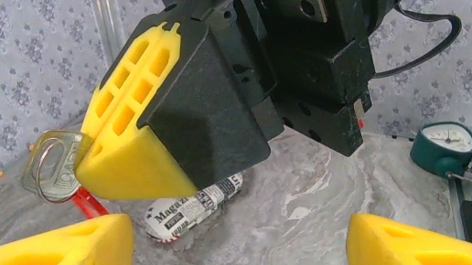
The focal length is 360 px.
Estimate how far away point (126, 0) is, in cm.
82.1
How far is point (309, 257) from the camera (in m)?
0.45
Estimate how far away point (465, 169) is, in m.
0.54
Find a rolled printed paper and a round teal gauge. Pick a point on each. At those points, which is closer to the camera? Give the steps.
Rolled printed paper: pixel (188, 211), depth ≈ 48.4 cm
Round teal gauge: pixel (445, 148), depth ≈ 53.8 cm
Depths: 48.4 < 53.8
Answer: rolled printed paper
